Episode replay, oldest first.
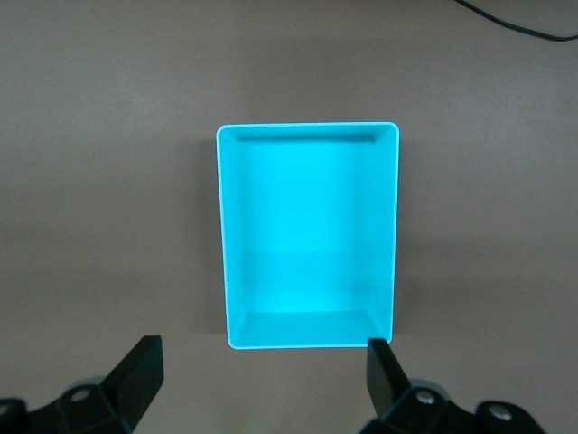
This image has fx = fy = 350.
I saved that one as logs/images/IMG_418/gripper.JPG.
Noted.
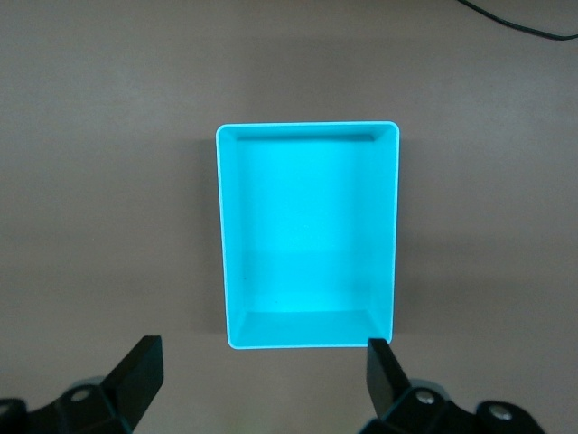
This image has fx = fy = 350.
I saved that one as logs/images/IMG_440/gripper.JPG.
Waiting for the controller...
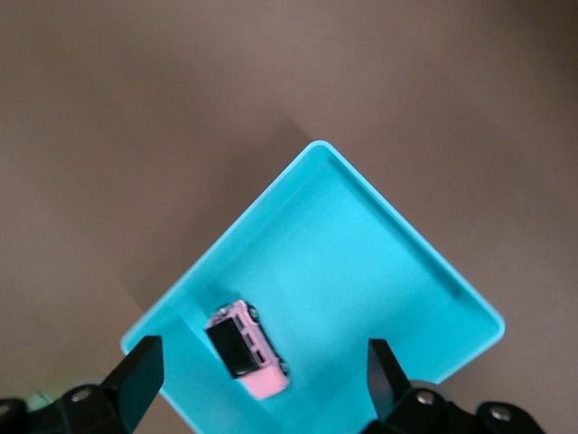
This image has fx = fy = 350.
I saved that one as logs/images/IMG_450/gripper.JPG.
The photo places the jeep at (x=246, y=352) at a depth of 41cm.
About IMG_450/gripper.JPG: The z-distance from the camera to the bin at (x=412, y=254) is 40cm.
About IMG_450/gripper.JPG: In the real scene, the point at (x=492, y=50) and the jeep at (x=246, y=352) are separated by 42cm, point to point.
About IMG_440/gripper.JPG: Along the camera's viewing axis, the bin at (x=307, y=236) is 57cm out.
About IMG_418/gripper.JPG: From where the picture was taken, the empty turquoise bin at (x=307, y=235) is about 57cm away.
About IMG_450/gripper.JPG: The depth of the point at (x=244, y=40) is 41cm.
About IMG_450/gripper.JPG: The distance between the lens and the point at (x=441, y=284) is 39cm.
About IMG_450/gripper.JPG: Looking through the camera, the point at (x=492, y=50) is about 36cm away.
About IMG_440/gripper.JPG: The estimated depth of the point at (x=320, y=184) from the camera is 56cm.
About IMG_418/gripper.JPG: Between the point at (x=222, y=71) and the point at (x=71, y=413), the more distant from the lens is the point at (x=222, y=71).
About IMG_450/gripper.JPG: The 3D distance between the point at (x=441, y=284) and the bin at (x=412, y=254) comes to 5cm.
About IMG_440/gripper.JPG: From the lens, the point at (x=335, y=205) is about 57cm away.
